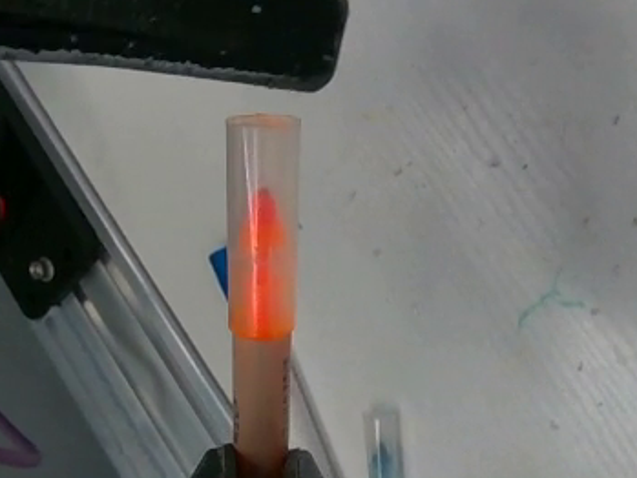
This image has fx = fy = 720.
**What's the depth of pixel (92,422) in this frame (cm)? Round it. Format: JSON**
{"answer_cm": 38}

**What's the depth of the slim pen at (260,404) in this frame (cm)? Round it. Format: JSON**
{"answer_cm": 13}

**What's the depth of pixel (435,4) in this frame (cm)? Round it. Format: JSON**
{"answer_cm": 26}

**What's the depth of pixel (344,53) in this frame (cm)? Round it. Format: JSON**
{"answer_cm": 28}

**What's the depth of pixel (261,466) in this frame (cm)? Round it. Format: JSON**
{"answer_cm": 13}

**What's the depth of pixel (626,2) in this frame (cm)? Round it. Format: JSON**
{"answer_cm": 23}

**how far pixel (92,422) from pixel (435,4)
Use cm. Round it. Format: JSON**
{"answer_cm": 27}

